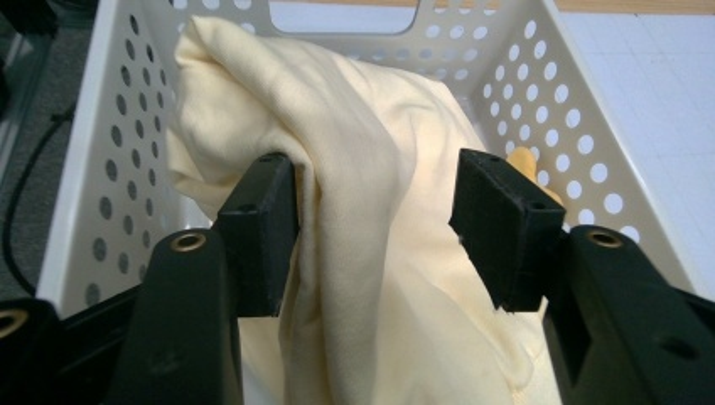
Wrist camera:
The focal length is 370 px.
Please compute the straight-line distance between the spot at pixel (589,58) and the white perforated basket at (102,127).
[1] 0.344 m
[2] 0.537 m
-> 1
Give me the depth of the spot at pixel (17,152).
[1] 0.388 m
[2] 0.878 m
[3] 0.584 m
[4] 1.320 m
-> 2
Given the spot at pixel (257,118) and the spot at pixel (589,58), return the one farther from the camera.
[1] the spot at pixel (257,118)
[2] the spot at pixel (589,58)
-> 2
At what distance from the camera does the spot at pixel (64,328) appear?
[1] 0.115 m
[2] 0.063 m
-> 2
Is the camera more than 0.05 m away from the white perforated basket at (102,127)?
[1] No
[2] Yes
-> 2
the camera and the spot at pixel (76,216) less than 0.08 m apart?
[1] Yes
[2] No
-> 2
